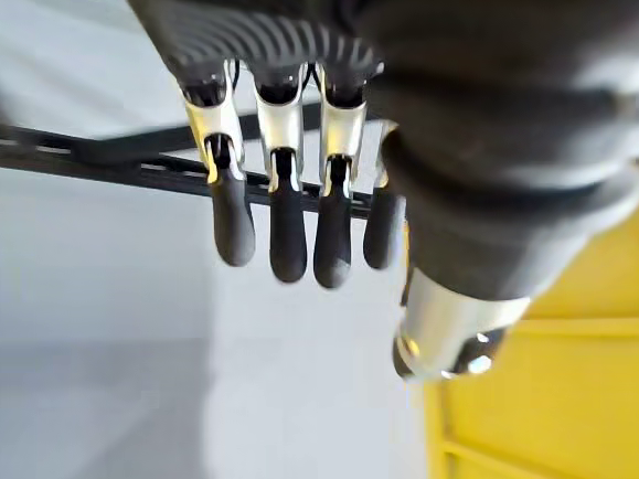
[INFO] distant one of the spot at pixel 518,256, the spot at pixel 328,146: The spot at pixel 328,146.
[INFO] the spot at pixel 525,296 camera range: 0.07 metres.
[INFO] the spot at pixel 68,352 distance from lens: 0.55 metres.
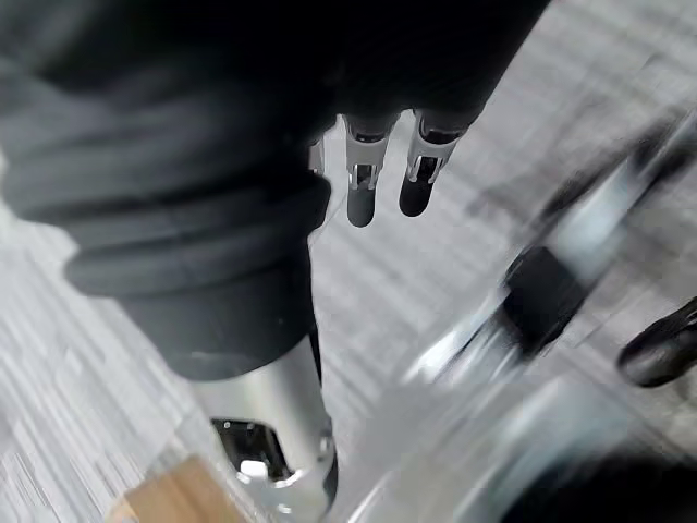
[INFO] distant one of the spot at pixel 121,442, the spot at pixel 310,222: The spot at pixel 121,442.
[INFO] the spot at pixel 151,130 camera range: 0.04 metres.
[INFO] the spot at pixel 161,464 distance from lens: 0.89 metres.
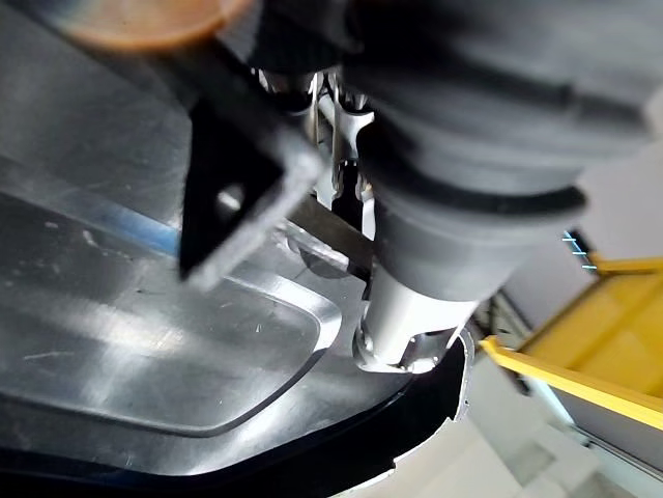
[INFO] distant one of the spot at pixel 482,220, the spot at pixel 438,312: The spot at pixel 438,312.
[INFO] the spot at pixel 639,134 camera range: 0.05 metres.
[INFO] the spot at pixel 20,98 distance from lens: 0.12 metres.
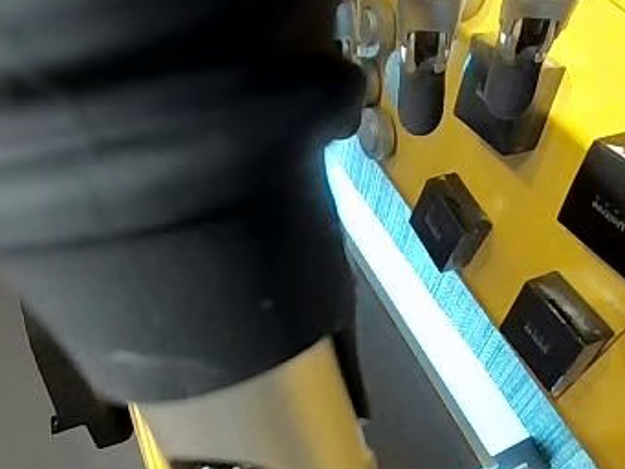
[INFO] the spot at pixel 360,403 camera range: 0.08 metres.
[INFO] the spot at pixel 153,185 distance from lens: 0.06 metres.
